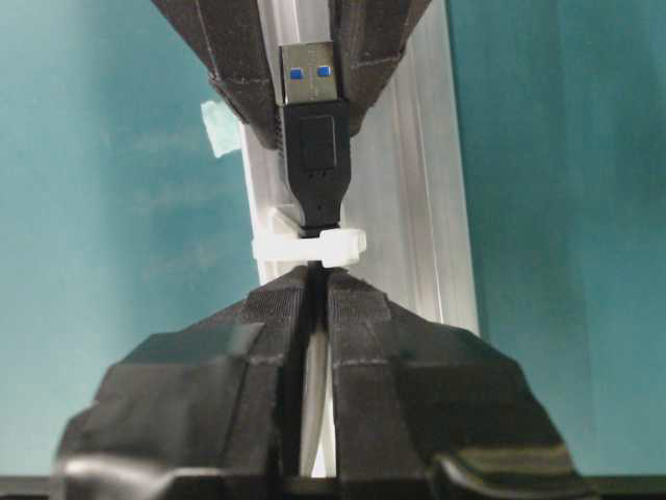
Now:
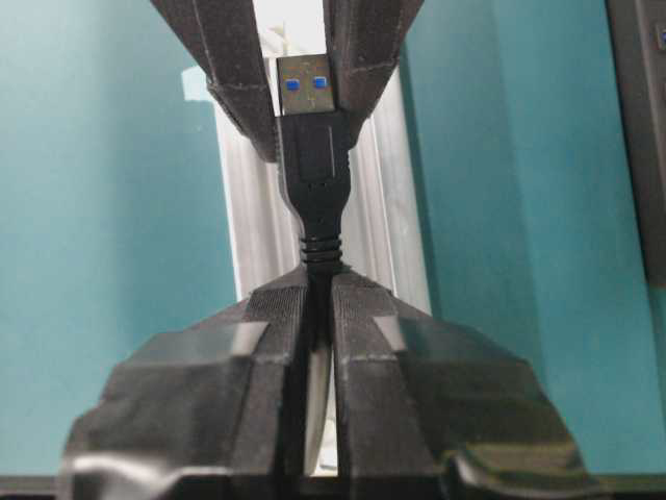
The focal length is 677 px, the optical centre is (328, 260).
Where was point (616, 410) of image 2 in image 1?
[644, 219]
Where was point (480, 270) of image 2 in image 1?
[505, 58]
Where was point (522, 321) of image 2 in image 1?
[549, 118]
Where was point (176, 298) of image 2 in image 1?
[158, 85]
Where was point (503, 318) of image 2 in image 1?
[527, 114]
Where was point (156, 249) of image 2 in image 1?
[133, 26]
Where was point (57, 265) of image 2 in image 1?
[17, 43]
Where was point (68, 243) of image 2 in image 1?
[28, 16]
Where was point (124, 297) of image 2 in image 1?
[97, 83]
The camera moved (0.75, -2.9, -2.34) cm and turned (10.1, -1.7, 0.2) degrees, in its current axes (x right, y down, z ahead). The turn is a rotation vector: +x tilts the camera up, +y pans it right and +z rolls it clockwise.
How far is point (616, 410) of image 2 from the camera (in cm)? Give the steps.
In image 1: (644, 219)
Lens distortion: small
Without the rotation = (644, 219) rotated by (-10.1, 1.7, -0.2) degrees = (671, 338)
Parallax in y = 338 - 410 = -72 px
Pixels from centre = 338 - 260 = 78 px
Depth = (focal length * move down - pixels from centre * move ahead) / parallax = (677 * (-2.9) - 78 * (-2.34)) / (-72) = (-1963.3 - (-182.52)) / (-72) = -1780.78 / (-72) = 24.7 cm
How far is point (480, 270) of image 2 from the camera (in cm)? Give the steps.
In image 1: (505, 58)
Lens distortion: small
Without the rotation = (505, 58) rotated by (-10.1, 1.7, -0.2) degrees = (519, 181)
Parallax in y = 181 - 270 = -89 px
Pixels from centre = 181 - 260 = -79 px
Depth = (focal length * move down - pixels from centre * move ahead) / parallax = (677 * (-2.9) - (-79) * (-2.34)) / (-89) = (-1963.3 - 184.86) / (-89) = -2148.16 / (-89) = 24.1 cm
